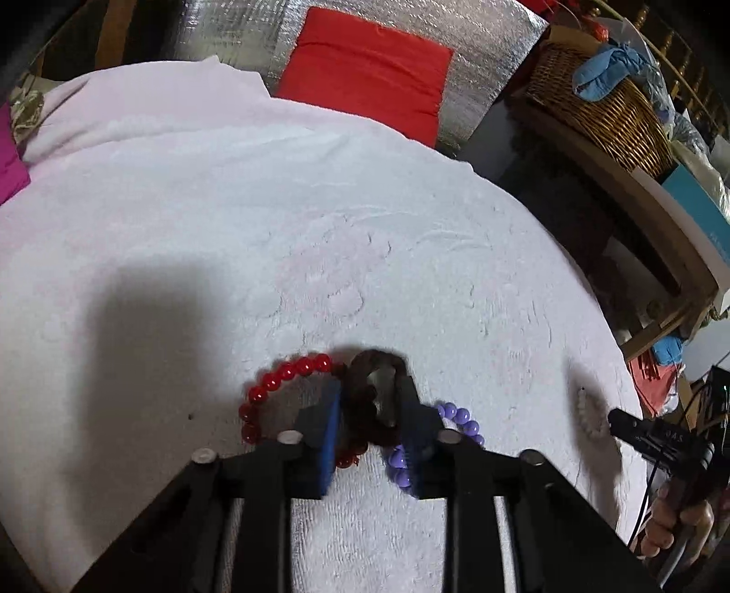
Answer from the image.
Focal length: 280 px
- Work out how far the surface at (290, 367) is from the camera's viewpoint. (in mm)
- around 131 millimeters
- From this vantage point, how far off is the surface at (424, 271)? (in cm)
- around 22 centimeters
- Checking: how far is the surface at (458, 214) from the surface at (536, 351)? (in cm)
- around 19 centimeters
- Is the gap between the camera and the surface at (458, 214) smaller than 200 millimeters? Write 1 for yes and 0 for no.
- 0
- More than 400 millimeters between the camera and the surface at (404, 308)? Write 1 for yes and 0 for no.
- 0
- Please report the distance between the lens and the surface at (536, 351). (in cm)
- around 22 centimeters
